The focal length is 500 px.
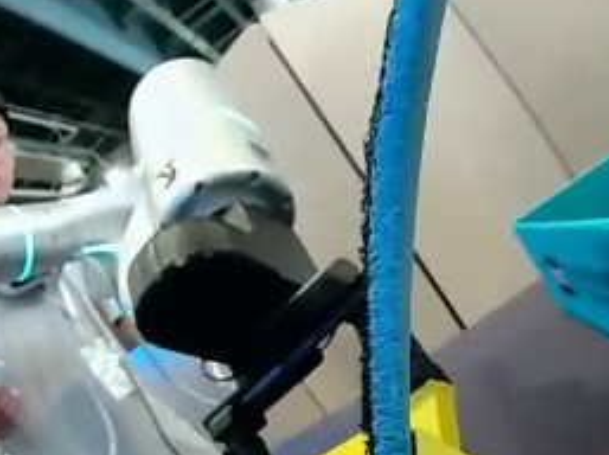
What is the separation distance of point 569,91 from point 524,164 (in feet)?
1.134

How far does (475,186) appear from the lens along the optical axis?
1666 mm

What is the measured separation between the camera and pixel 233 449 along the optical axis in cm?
26.0

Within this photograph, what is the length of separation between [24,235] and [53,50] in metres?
5.581

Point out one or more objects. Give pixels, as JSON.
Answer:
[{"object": "insole", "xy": [404, 212]}]

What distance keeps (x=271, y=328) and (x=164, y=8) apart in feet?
21.088

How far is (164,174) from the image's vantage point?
31.4 cm

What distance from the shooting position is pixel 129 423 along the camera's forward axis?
31.84 inches

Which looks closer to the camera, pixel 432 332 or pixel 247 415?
pixel 247 415

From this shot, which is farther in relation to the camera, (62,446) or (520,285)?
(520,285)

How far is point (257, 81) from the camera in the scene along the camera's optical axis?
1.754 m

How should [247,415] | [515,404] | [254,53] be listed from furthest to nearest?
1. [254,53]
2. [515,404]
3. [247,415]

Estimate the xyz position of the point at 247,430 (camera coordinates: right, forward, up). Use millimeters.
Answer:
(-35, 263, -112)

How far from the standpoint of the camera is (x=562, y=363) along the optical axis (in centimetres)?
46.7

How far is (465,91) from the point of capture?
5.680 feet

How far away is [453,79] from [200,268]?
1.719m

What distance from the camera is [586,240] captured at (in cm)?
36.8

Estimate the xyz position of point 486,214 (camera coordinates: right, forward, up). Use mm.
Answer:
(631, 1654, 48)
